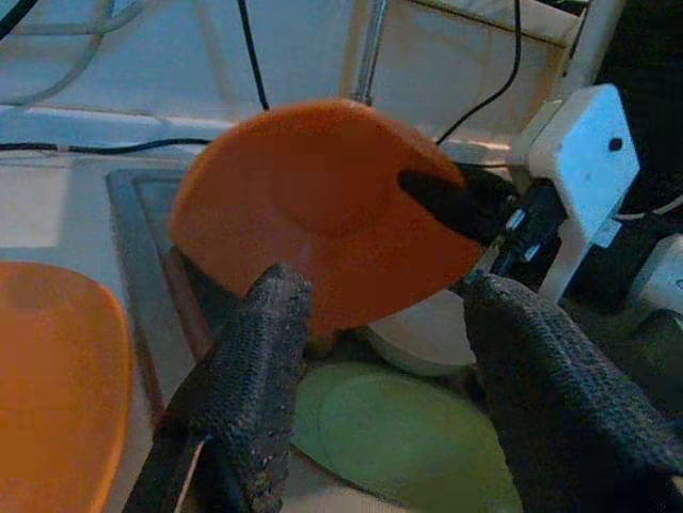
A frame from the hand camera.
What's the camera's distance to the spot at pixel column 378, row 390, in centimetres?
The spot at pixel column 378, row 390 sits about 43.8 centimetres away.
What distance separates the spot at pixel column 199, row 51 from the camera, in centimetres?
43.5 centimetres.
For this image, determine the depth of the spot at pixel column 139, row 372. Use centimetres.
Its depth is about 19.2 centimetres.
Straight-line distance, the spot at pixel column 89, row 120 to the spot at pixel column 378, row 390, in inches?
I'd say 15.4 inches.
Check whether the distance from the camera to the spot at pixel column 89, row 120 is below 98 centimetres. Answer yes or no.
yes
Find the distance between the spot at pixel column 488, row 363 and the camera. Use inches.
Estimated at 3.5 inches.
